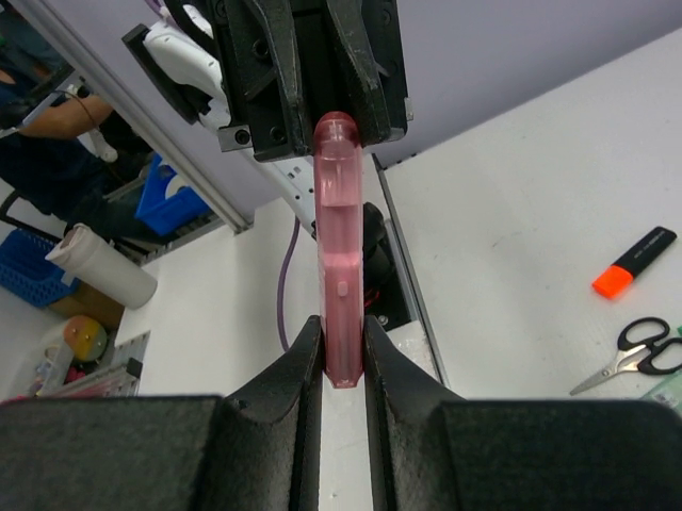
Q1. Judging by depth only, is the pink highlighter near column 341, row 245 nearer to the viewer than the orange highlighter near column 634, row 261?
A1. Yes.

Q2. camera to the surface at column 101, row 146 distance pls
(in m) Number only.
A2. 1.284

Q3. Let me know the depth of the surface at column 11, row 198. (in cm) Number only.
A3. 166.4

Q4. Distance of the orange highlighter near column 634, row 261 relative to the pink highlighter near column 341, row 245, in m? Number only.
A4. 0.462

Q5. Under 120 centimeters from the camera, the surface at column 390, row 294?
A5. Yes.

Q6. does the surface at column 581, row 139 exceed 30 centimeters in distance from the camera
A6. Yes.

